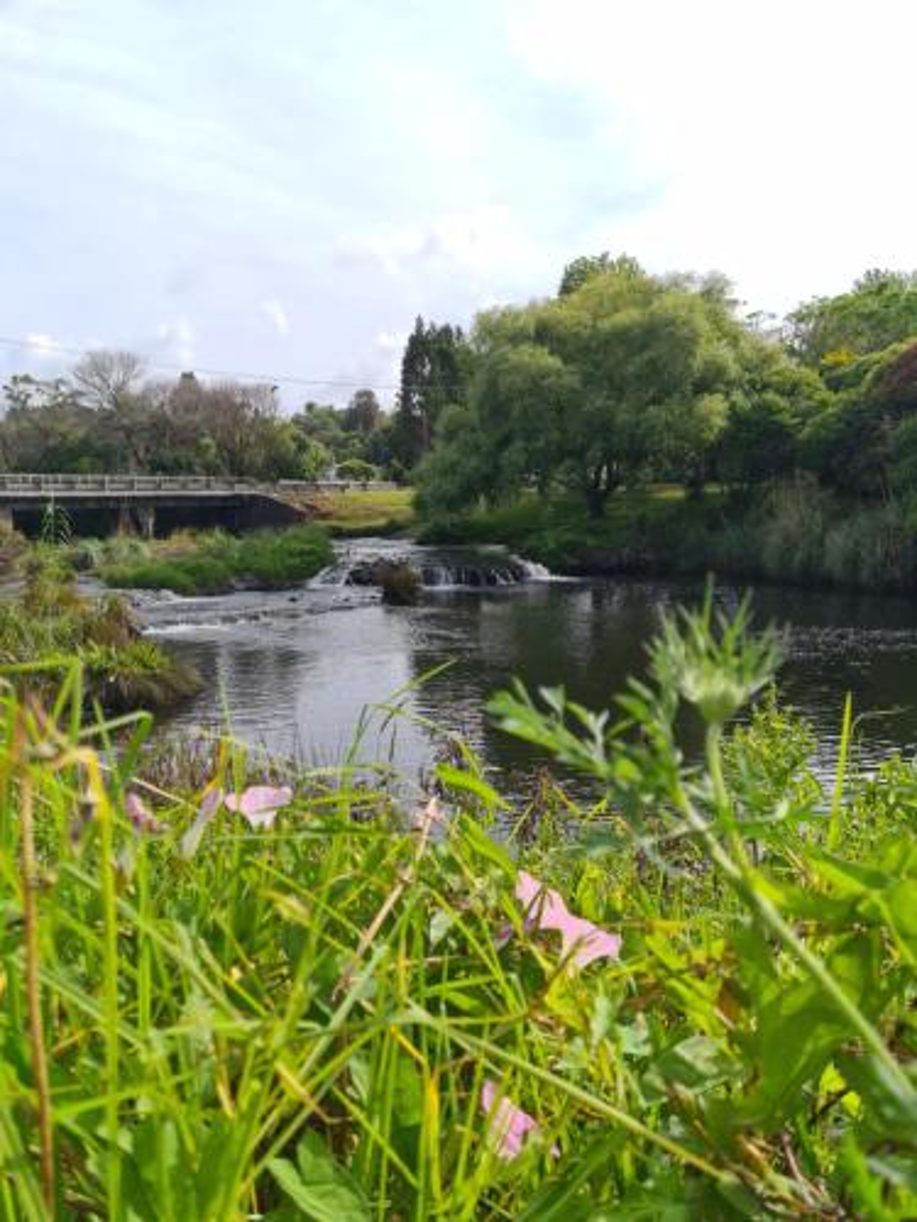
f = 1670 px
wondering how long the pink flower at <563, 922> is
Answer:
Roughly 5.6 centimetres.
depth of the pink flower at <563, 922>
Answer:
Roughly 75.5 centimetres.
